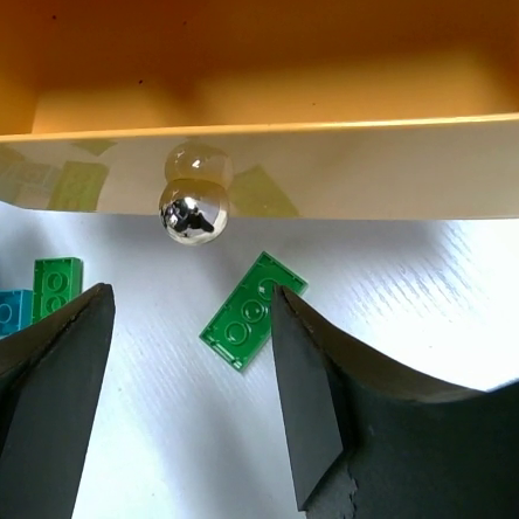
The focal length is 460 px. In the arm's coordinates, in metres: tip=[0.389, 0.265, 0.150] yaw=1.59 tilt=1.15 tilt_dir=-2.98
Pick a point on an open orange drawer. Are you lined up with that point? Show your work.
Open orange drawer: at (398, 168)
Where the gripper would land if it went straight down: (264, 322)
Error right in the image ≈ 0.065 m
Error up in the image ≈ 0.030 m
Image right, in the arm's axes = (cos(yaw), sin(yaw)) = (cos(1.59), sin(1.59)) = (-0.019, 1.000)
Image up, in the arm's axes = (-sin(yaw), cos(yaw)) = (-1.000, -0.019)
Move = error right × image right + error up × image up = 0.065 × (-0.019, 1.000) + 0.030 × (-1.000, -0.019) = (-0.031, 0.064) m
New position = tip + move = (0.389, 0.265) + (-0.031, 0.064) = (0.358, 0.329) m
Length of the move = √((-0.031)² + 0.064²) = 0.071 m
Lined up (within 0.02 m)? 0.071 ≥ 0.02, so no
